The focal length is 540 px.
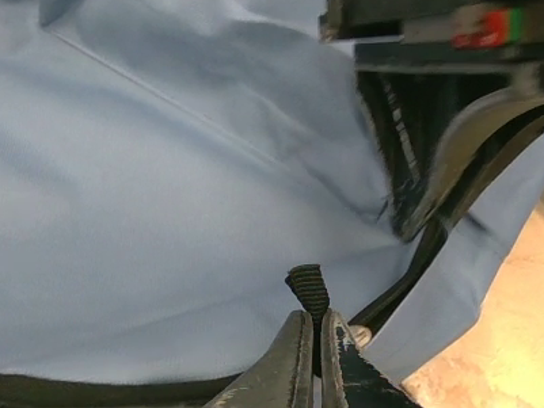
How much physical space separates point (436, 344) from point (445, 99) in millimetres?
106

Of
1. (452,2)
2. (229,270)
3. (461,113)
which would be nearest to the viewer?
(452,2)

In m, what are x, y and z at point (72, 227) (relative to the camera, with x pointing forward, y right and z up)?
(0.271, -0.097, -0.012)

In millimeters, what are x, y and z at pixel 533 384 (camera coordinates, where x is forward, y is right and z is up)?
(274, 145, -99)

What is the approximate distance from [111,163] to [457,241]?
0.580 feet

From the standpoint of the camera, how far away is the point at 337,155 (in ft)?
0.850

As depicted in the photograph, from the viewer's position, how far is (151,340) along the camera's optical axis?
0.796 feet

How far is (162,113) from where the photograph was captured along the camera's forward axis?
296 mm

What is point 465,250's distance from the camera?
236 millimetres

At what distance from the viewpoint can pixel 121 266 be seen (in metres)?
0.259

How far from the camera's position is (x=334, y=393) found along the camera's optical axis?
0.279ft

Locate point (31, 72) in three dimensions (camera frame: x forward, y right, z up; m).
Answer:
(0.314, -0.131, 0.071)

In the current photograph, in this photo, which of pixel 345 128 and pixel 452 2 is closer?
pixel 452 2

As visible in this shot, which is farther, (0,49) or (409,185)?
(0,49)

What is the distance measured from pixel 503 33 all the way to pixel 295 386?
94mm

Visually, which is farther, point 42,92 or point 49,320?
point 42,92

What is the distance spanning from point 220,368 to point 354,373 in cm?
15.0

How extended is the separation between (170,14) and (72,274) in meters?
0.142

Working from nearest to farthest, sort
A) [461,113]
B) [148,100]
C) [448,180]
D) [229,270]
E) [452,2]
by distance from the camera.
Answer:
[452,2] → [461,113] → [448,180] → [229,270] → [148,100]

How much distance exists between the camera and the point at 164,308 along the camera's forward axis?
24.8cm

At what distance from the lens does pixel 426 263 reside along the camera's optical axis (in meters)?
0.223

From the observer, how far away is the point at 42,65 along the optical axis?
316 mm

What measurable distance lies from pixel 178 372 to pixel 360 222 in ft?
0.352
